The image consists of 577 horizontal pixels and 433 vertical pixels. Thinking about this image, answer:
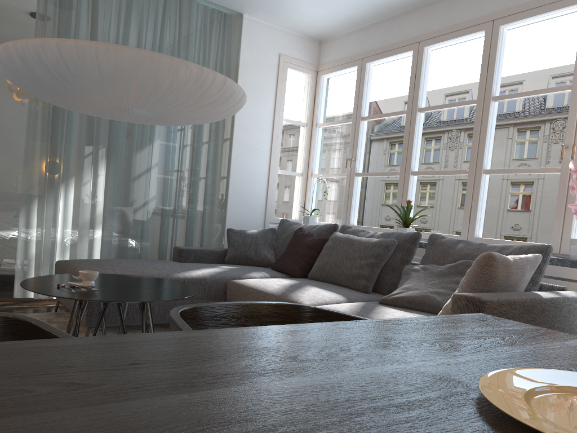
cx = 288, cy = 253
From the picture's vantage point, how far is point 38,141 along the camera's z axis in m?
3.87

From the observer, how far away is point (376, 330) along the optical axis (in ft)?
3.45

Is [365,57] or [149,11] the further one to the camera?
[365,57]

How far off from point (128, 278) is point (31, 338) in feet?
6.50

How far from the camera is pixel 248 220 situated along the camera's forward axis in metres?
5.05

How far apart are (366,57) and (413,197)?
111 feet

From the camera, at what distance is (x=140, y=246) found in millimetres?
4432

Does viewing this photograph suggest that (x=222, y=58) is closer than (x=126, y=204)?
No

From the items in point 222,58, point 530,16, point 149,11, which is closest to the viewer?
point 530,16

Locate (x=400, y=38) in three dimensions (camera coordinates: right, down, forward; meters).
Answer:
(0.99, -1.90, 4.39)

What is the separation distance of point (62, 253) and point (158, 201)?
0.92m

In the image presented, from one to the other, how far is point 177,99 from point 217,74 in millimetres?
259

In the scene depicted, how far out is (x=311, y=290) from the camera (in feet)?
10.8

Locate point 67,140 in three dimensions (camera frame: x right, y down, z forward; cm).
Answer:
(-177, -91, 399)

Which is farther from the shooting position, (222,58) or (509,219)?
(509,219)

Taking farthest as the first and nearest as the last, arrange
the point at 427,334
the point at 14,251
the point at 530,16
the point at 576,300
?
the point at 14,251, the point at 530,16, the point at 576,300, the point at 427,334

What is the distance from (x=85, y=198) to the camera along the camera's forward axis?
4120 mm

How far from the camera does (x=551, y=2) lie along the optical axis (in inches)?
130

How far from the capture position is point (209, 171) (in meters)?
4.74

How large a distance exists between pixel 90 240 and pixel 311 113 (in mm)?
2638

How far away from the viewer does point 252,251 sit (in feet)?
14.5

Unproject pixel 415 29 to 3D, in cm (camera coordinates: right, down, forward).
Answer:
(108, -192, 426)

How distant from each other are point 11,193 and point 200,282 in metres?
1.65
